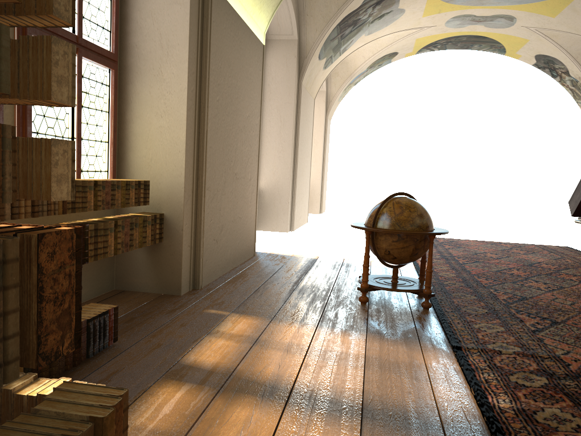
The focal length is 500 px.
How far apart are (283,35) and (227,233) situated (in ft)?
25.5

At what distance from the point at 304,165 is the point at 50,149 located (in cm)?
1383

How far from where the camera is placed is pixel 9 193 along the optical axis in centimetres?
193

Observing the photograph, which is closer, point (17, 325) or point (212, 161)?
point (17, 325)

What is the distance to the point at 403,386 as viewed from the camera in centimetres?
388

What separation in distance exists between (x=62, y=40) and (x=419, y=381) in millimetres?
3403

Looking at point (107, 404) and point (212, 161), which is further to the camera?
point (212, 161)

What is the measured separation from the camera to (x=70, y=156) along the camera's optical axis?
7.39ft

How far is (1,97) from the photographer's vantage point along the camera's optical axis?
7.03ft

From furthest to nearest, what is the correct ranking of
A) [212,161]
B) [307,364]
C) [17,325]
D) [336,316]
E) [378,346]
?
[212,161]
[336,316]
[378,346]
[307,364]
[17,325]

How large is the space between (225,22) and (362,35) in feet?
34.2

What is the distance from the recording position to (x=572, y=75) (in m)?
20.3

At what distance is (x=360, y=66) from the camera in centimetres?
2068

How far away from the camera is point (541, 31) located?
59.7 ft

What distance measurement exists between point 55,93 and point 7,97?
21 cm

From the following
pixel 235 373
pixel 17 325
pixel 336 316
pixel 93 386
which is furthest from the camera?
pixel 336 316

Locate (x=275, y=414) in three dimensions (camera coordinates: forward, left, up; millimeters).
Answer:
(3314, 98, -1302)

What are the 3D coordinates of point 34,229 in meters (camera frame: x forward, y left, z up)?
(2.33, 1.18, -0.05)

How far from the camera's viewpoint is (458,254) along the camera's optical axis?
1141 centimetres

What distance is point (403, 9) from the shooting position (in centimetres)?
1591

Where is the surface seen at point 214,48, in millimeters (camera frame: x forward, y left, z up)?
(6771, 1008, 2255)

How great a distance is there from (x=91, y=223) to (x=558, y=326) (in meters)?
5.18

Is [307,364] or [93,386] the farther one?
[307,364]
